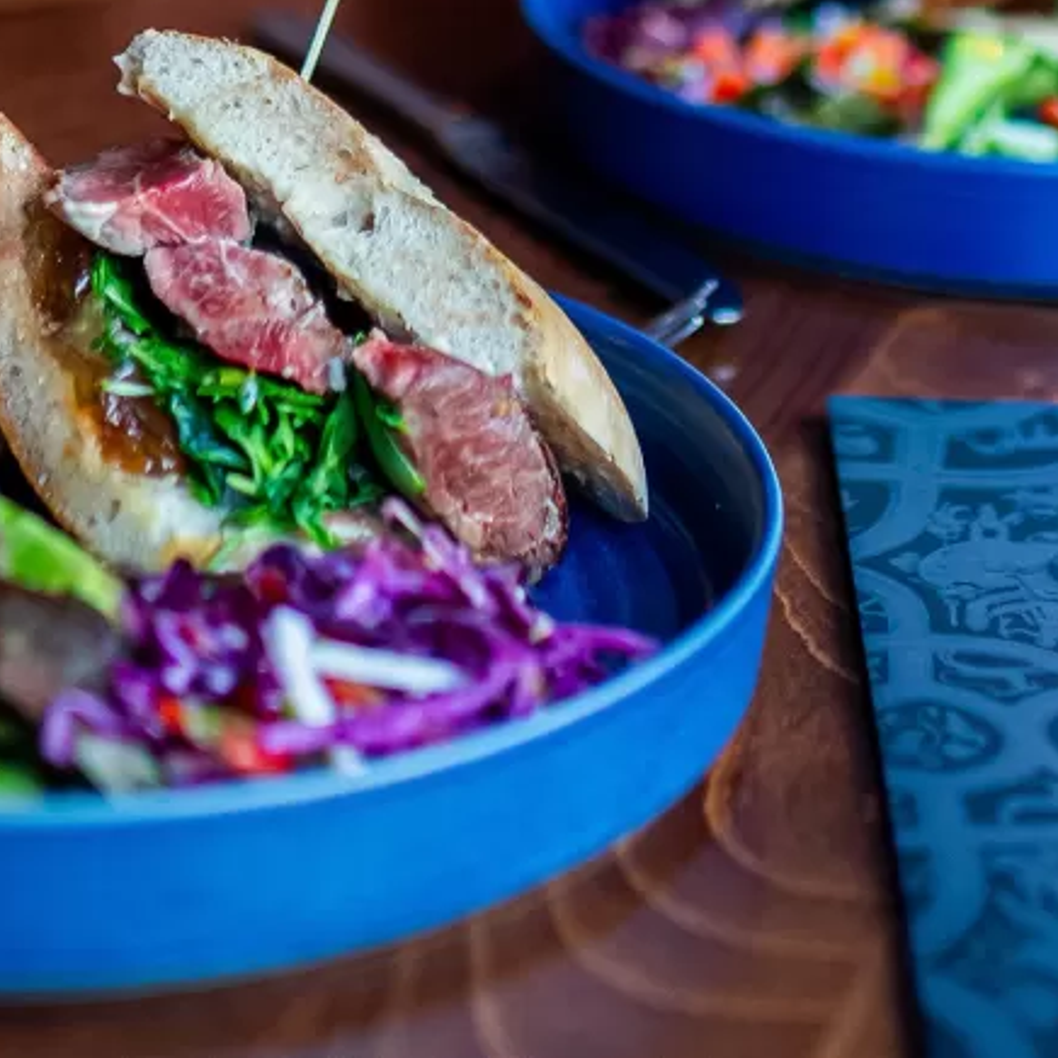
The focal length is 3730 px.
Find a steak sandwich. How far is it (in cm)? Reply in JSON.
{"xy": [260, 331], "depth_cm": 69.3}
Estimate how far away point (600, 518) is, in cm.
71.0
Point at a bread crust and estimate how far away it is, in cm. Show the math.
Pixel: (391, 243)
Endpoints: (149, 30), (644, 469)
Span in pixels = sqrt((644 - 149)^2 + (469 - 30)^2) = 662 px
Actual span: about 12.7 cm
Depth = focal length * actual span / span in pixels = 3730 * 12.7 / 662 = 71.6 cm
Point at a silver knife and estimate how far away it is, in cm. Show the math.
Pixel: (522, 183)
Endpoints: (265, 10), (734, 319)
Span in pixels = sqrt((734 - 265)^2 + (319 - 10)^2) = 562 px
Actual span: about 13.3 cm
Depth = focal length * actual span / span in pixels = 3730 * 13.3 / 562 = 88.3 cm
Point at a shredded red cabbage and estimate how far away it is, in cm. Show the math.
Pixel: (353, 605)
Endpoints: (47, 714), (641, 634)
Span in pixels = sqrt((641 - 47)^2 + (714 - 634)^2) = 599 px
Actual span: about 9.8 cm
Depth = focal length * actual span / span in pixels = 3730 * 9.8 / 599 = 61.0 cm
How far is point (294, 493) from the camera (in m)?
0.687
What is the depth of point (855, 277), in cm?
86.6
